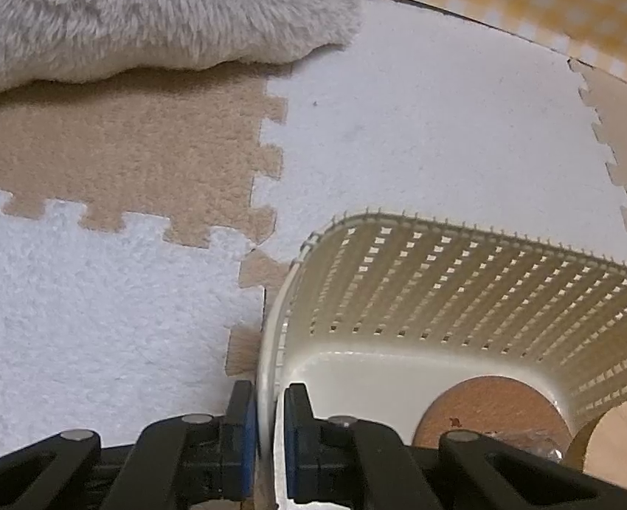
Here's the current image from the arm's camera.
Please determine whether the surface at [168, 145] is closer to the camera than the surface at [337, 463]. No.
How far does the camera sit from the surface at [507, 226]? ~14.0 inches.
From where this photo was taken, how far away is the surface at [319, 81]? ~15.1 inches.
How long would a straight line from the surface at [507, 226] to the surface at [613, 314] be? ~4.7 inches.
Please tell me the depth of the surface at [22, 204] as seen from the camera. ~10.9 inches.
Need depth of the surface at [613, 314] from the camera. ~9.7 inches.
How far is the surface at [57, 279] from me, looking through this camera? ~10.2 inches.
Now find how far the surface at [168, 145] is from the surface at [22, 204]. ~3.7 inches.
